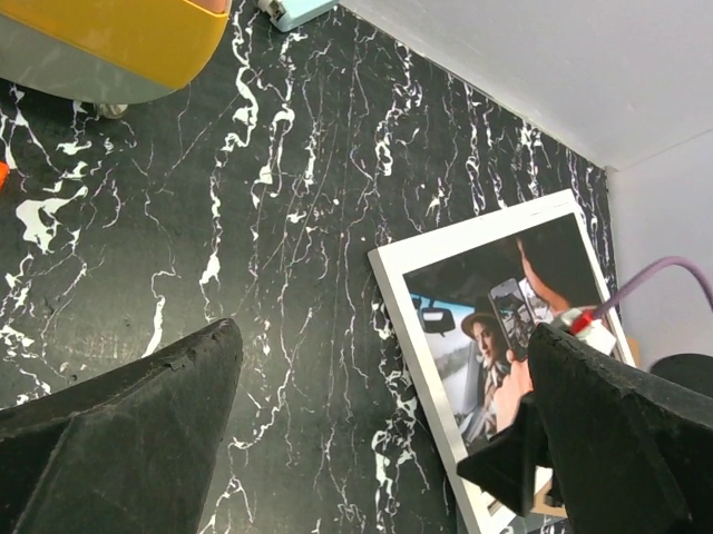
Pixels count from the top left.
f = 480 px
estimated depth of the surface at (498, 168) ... 27.5 in
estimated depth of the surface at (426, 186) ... 23.5 in
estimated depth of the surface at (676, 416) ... 2.8 in
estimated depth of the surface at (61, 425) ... 2.8 in
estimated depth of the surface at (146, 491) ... 3.7 in
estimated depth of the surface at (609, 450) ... 3.6 in
